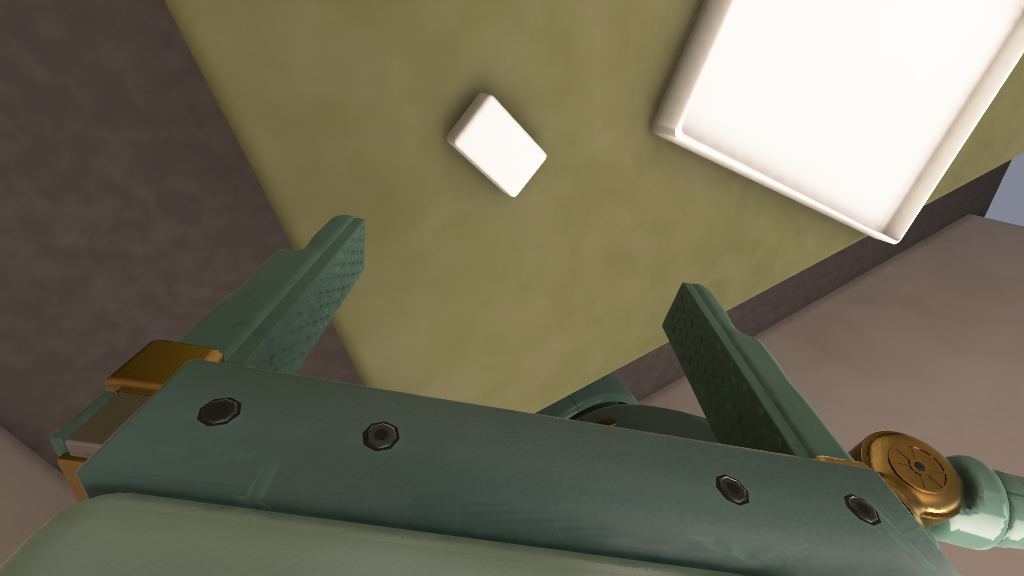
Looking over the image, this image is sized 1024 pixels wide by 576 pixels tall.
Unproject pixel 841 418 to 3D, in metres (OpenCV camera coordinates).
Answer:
(1.248, 0.494, 1.626)

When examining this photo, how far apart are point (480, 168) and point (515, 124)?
0.033m

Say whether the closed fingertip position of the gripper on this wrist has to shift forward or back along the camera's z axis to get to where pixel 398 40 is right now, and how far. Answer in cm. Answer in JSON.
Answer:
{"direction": "forward", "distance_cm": 7.1}

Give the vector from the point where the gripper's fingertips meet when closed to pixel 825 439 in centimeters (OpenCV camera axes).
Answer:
(6.5, 3.8, -5.8)

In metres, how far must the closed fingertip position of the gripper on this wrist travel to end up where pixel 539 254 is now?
0.176

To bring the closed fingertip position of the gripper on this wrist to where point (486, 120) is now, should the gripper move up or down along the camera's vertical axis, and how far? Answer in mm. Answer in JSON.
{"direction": "up", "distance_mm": 91}

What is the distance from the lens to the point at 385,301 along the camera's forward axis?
0.939 feet

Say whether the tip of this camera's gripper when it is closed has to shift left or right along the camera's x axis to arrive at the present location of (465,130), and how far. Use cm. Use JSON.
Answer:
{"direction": "left", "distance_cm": 3.0}

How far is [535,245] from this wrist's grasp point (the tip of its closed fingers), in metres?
0.171

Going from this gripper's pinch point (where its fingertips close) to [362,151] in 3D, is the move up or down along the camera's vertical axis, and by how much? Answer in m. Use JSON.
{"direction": "up", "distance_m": 0.072}

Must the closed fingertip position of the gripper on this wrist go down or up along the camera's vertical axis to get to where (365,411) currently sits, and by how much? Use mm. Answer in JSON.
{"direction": "down", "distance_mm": 22}

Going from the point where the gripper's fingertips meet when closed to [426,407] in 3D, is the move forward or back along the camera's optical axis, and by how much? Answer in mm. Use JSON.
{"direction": "back", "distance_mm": 89}

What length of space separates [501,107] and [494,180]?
4.2 centimetres

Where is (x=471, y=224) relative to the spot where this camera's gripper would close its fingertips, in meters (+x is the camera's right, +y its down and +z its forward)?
(-0.031, -0.038, 0.137)

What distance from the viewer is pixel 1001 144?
0.604 metres

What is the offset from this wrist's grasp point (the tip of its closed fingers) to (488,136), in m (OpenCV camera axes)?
(-0.018, -0.083, 0.097)

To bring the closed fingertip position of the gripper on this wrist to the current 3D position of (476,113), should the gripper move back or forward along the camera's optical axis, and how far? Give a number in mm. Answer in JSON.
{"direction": "forward", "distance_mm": 89}

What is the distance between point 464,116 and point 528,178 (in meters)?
0.054

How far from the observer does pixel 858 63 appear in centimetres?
38.5

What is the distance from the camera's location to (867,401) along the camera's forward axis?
1.665 meters
